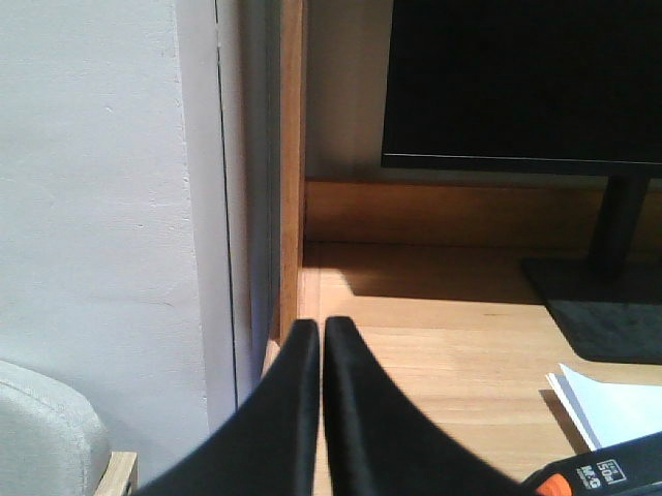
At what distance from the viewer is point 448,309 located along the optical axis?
1.677 feet

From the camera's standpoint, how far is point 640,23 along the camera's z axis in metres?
0.379

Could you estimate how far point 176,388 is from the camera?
0.456m

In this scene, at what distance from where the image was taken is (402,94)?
16.01 inches

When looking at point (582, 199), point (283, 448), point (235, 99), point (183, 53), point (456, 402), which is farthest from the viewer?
point (582, 199)

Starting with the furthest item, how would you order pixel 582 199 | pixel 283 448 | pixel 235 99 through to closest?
pixel 582 199 > pixel 235 99 > pixel 283 448

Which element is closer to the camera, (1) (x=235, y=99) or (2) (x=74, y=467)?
(2) (x=74, y=467)

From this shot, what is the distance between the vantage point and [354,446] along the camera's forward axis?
0.068 metres

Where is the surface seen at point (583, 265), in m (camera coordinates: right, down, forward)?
(0.304, 0.045, 0.586)

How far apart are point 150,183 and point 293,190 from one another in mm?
105

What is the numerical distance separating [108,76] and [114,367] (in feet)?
0.818

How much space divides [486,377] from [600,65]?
0.261 meters

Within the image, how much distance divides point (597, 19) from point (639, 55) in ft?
0.145

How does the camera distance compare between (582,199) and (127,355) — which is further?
(582,199)

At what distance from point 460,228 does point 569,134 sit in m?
0.234

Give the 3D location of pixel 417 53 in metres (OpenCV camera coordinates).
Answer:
(0.077, -0.133, 0.395)

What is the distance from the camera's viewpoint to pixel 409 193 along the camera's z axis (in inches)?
24.14

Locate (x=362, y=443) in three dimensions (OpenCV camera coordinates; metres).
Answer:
(0.006, 0.029, 0.069)

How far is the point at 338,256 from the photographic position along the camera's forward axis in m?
0.603

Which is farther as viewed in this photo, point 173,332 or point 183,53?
point 173,332

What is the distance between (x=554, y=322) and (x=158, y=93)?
1.350ft

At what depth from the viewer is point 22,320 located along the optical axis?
0.430 metres

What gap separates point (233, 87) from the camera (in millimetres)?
466
